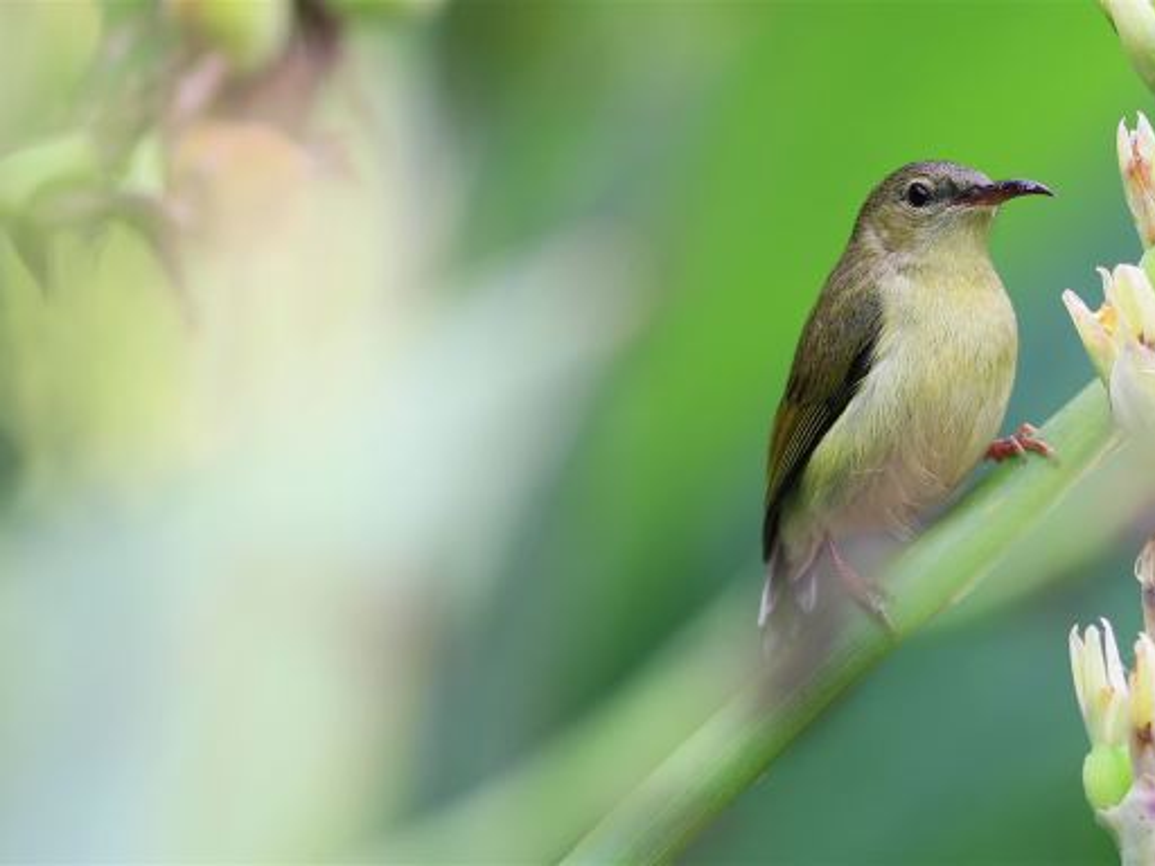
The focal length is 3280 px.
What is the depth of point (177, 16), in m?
0.377
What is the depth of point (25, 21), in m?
0.420
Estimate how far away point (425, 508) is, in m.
0.480
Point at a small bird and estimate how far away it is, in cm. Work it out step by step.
Location: (892, 384)
Edge pixels: (770, 637), (973, 172)
Apparent span = √((973 - 770)² + (637 - 172)²) = 507 px
Physical span ≈ 8.5 cm
Depth = focal length · physical span / apparent span = 3280 · 8.5 / 507 = 55.0 cm
